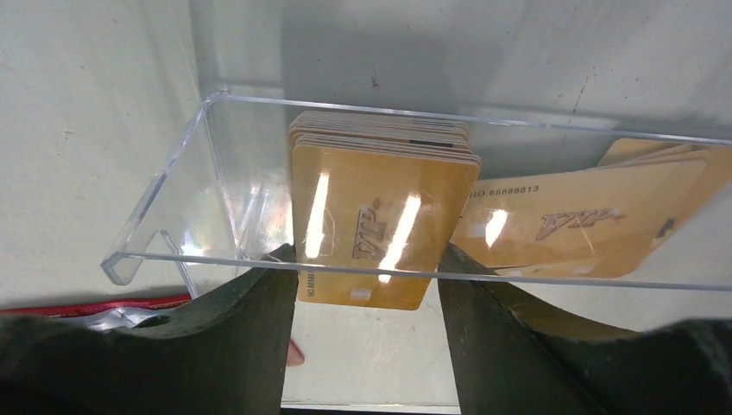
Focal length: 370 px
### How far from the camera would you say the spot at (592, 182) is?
0.135 m

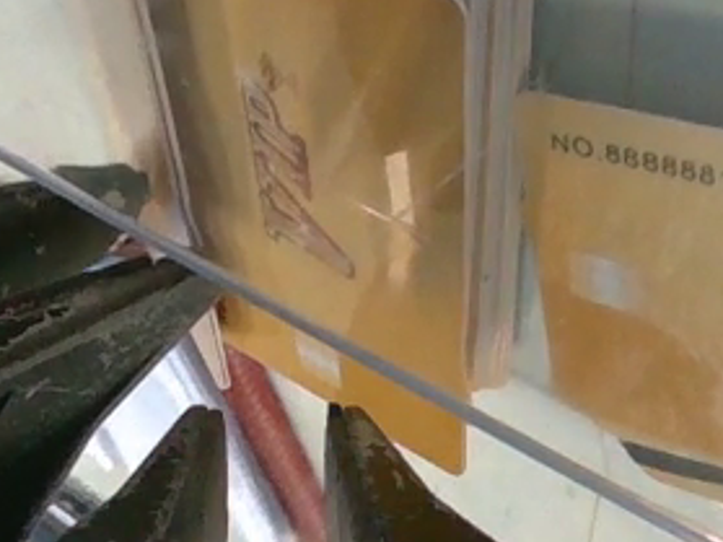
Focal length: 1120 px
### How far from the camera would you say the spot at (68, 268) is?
0.153 m

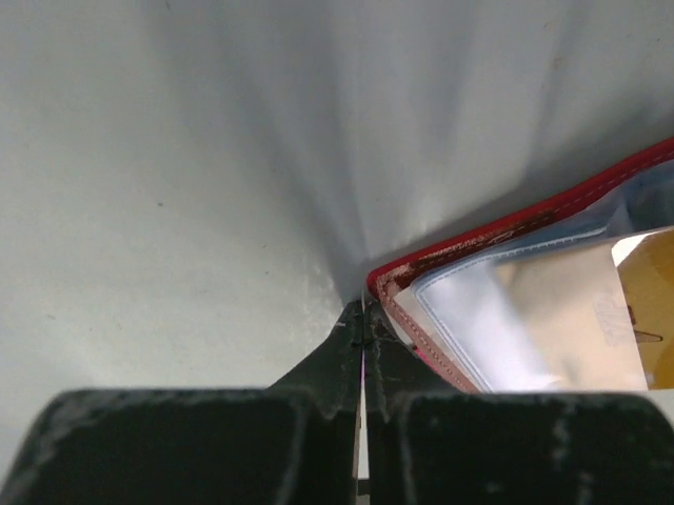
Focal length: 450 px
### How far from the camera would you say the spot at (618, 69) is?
0.095 m

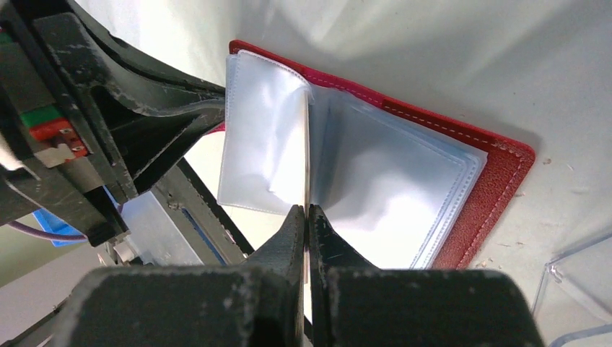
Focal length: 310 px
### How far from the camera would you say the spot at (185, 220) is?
0.362 m

